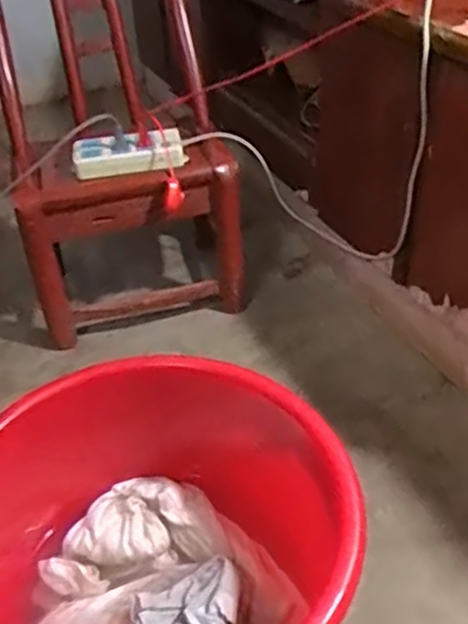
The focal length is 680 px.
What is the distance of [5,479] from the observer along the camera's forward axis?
0.79m

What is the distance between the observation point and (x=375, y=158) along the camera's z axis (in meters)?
1.33

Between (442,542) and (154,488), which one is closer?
(154,488)

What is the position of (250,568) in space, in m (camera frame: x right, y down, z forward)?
(0.017, 0.264, 0.696)

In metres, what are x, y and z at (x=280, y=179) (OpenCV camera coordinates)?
(0.092, -0.263, 1.353)

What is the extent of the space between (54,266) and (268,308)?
41.6 cm

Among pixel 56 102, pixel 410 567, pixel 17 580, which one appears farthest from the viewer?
pixel 56 102

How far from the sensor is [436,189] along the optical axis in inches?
40.55

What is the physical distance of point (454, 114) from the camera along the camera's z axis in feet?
3.07

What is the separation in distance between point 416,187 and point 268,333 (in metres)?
0.38

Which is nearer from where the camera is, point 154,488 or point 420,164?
point 154,488

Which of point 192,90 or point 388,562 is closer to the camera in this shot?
point 388,562

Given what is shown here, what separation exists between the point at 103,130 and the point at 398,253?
53.2 centimetres

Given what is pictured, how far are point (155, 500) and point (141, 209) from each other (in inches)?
21.74

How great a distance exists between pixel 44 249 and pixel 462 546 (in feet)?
2.61

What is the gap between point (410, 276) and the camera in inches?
44.40

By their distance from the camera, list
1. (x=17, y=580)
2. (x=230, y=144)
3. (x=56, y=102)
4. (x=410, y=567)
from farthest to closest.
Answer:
1. (x=56, y=102)
2. (x=230, y=144)
3. (x=410, y=567)
4. (x=17, y=580)

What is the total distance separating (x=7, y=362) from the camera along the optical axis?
1.18m

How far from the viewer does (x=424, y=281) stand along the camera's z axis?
111.0 centimetres

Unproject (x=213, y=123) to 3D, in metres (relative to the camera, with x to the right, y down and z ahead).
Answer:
(-0.040, -0.364, 1.317)

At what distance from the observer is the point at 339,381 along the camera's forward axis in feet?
3.99

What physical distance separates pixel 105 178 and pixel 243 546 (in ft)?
2.19

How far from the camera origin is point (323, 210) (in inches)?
55.41
